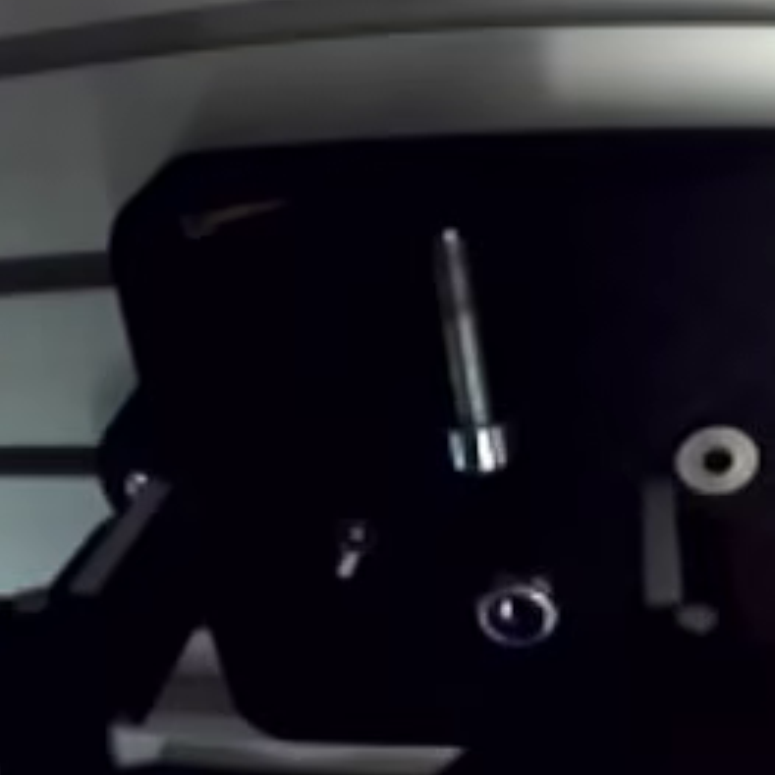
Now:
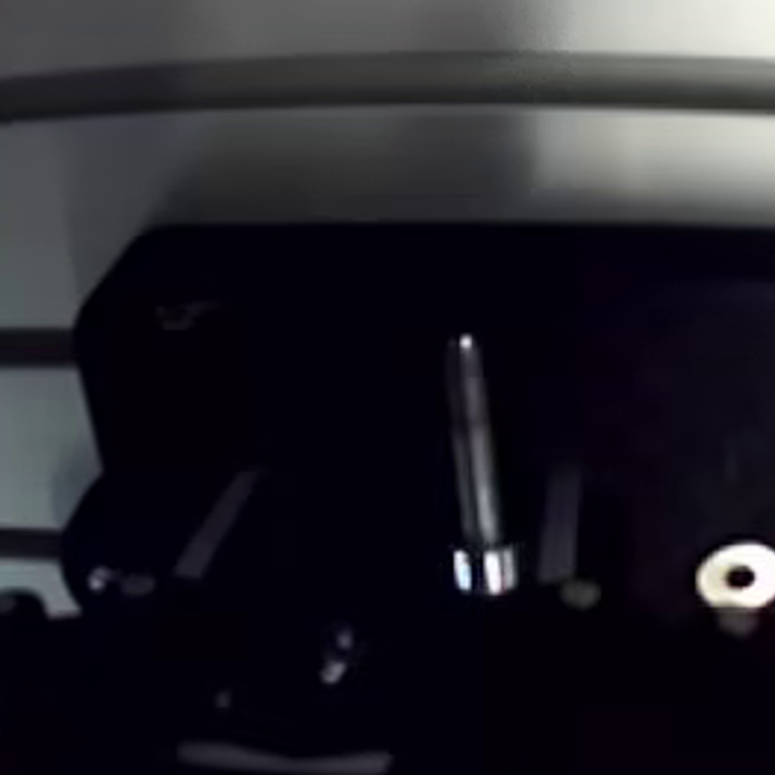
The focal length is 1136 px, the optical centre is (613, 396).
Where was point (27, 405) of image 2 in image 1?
[68, 327]
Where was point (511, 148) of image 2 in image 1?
[489, 68]
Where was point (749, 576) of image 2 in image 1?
[726, 459]
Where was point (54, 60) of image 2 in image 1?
[89, 11]
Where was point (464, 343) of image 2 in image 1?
[449, 236]
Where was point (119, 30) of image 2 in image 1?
out of view
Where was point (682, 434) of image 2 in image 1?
[653, 321]
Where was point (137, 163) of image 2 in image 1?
[163, 98]
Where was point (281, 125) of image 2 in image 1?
[287, 57]
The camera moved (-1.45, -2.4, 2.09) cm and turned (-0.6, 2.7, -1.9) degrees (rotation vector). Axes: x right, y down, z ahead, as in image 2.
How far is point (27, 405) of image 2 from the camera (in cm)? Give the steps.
In image 1: (68, 327)
Lens distortion: too large to triangulate
Depth by eye ≈ 20.6 cm
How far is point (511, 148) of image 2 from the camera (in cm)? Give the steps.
In image 1: (489, 68)
Lens distortion: too large to triangulate
Depth by eye ≈ 18.2 cm
